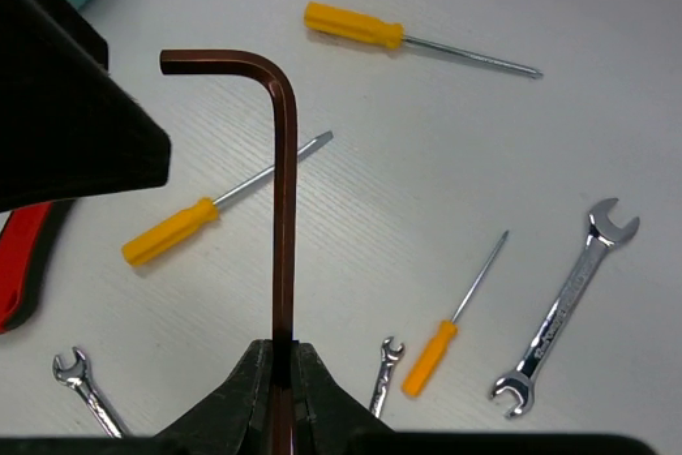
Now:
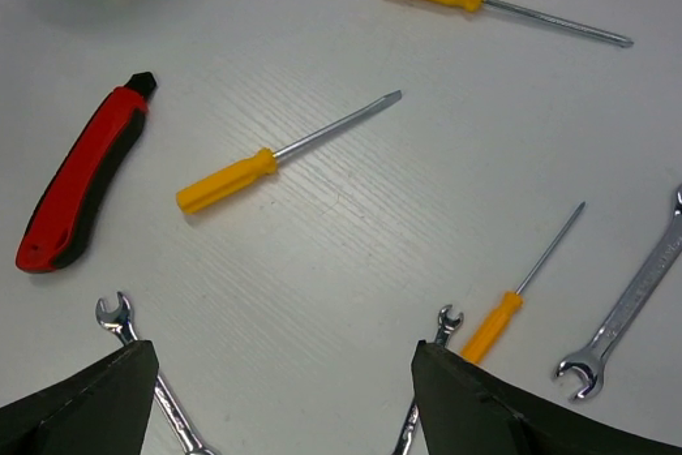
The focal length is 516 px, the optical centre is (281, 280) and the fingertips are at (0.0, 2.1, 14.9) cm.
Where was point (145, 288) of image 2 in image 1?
[99, 341]
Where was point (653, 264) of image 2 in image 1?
[572, 284]
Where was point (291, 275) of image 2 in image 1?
[240, 318]
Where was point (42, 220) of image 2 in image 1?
out of view
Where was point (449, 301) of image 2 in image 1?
[390, 333]
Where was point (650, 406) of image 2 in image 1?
[577, 416]
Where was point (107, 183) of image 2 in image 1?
[51, 242]
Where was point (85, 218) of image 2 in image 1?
[33, 278]
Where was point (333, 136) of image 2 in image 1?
[270, 179]
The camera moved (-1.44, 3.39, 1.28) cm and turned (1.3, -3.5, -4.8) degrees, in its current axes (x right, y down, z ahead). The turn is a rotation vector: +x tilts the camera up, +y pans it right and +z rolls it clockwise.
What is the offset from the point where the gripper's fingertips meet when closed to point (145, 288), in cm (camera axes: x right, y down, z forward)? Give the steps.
Same point in image 1: (99, 341)
Lens distortion: small
Corrected for the turn = (99, 341) rotated by (-1.3, 3.5, 4.8) degrees = (128, 338)
Disparity in y = 338 - 288 = 50 px
Pixels from centre = 338 - 280 = 58 px
Depth = (focal length · move down - pixels from centre · move ahead) / disparity = (516 · 3.39 - 58 · 1.28) / 50 = (1749.24 - 74.24) / 50 = 1675 / 50 = 33.5 cm
Right of the camera = (x - centre x) · depth / focal length = (145 - 281) · 33.5 / 516 = -8.8 cm
Down from the camera = (y - centre y) · depth / focal length = (288 - 280) · 33.5 / 516 = 0.5 cm
From the fingertips = (right, down, depth) - fingertips = (-8.8, 0.5, 33.5) - (0.0, 2.1, 14.9) = (-8.8, -1.6, 18.6) cm
If I closed now, would that point be between the fingertips? no
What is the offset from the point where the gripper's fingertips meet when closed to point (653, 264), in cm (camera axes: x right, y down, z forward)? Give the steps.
Same point in image 1: (572, 284)
Lens distortion: small
Corrected for the turn = (572, 284) rotated by (-1.3, 3.5, 4.8) degrees = (613, 323)
Disparity in y = 323 - 264 = 59 px
Pixels from centre = 323 - 280 = 43 px
Depth = (focal length · move down - pixels from centre · move ahead) / disparity = (516 · 3.39 - 43 · 1.28) / 59 = (1749.24 - 55.04) / 59 = 1694.2 / 59 = 28.7 cm
Right of the camera ≈ 21.0 cm
Down from the camera ≈ -1.0 cm
From the fingertips = (right, down, depth) - fingertips = (21.0, -1.0, 28.7) - (0.0, 2.1, 14.9) = (21.0, -3.1, 13.8) cm
If I closed now, would that point be between the fingertips? no
